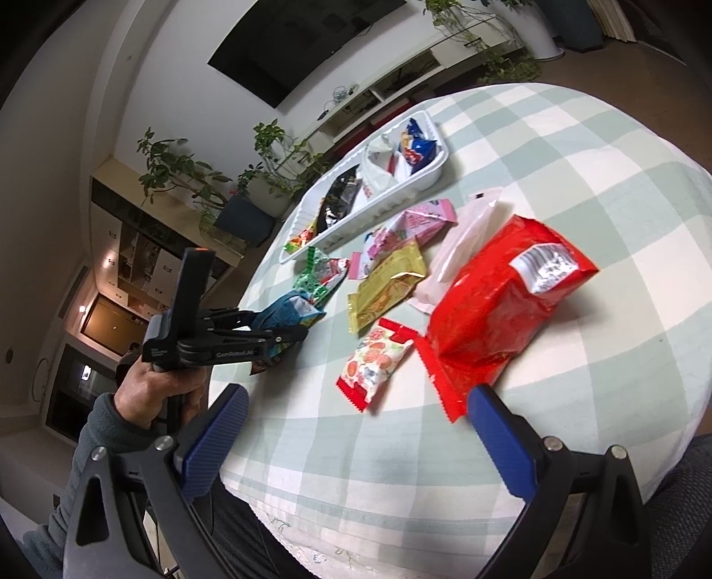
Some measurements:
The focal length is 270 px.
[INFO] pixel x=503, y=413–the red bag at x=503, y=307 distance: 5.1 centimeters
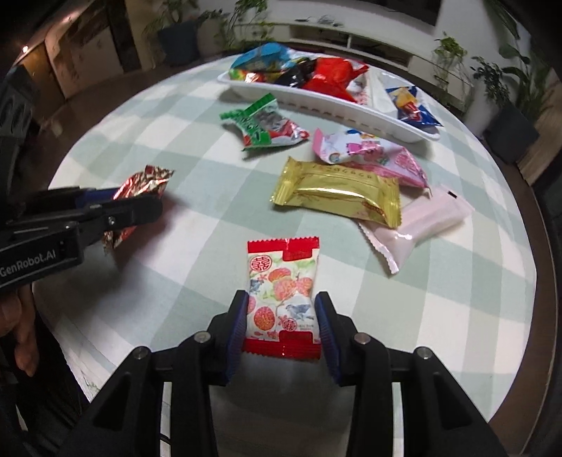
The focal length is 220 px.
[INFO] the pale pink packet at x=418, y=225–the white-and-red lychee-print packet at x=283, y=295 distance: 10.4 centimeters
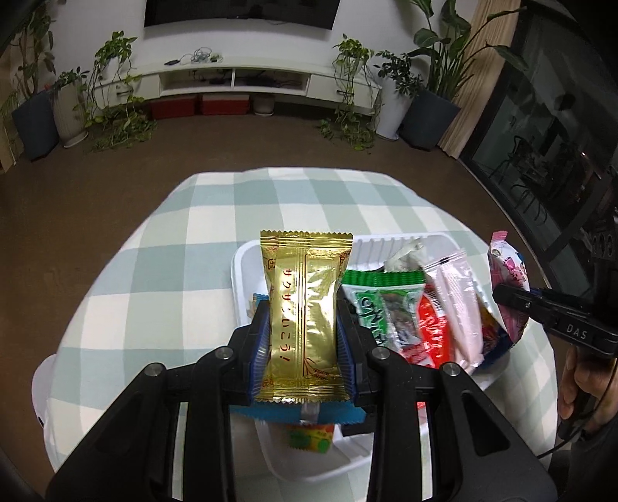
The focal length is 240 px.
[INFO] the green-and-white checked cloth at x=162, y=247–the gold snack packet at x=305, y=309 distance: 18.7 centimeters
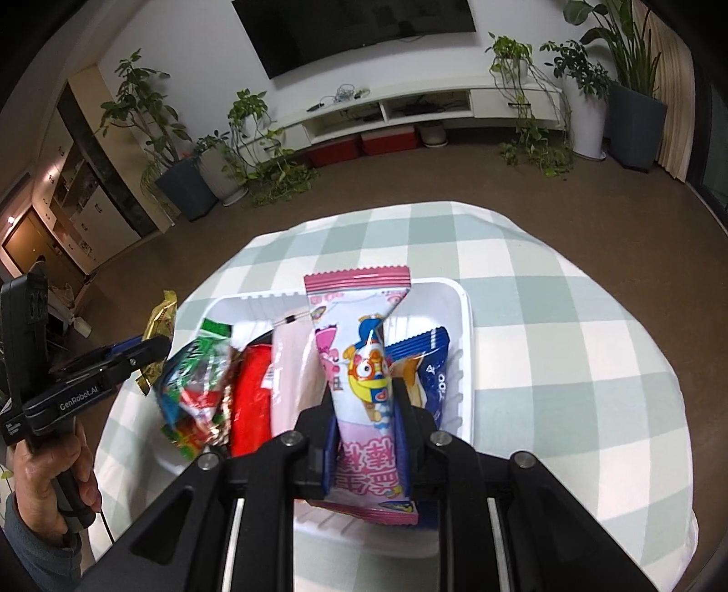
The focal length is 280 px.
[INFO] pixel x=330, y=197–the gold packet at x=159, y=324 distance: 136.7 centimeters
